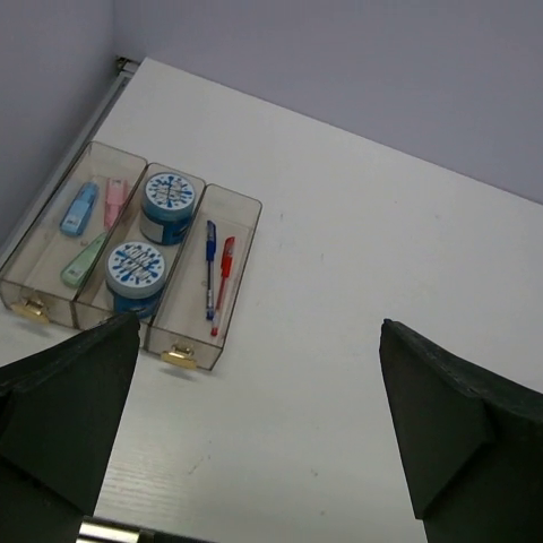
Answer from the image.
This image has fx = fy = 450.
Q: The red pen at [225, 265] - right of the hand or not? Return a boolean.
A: false
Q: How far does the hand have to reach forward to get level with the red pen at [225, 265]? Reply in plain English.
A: For the fingertips to be even with the red pen at [225, 265], the arm must advance 30.0 cm.
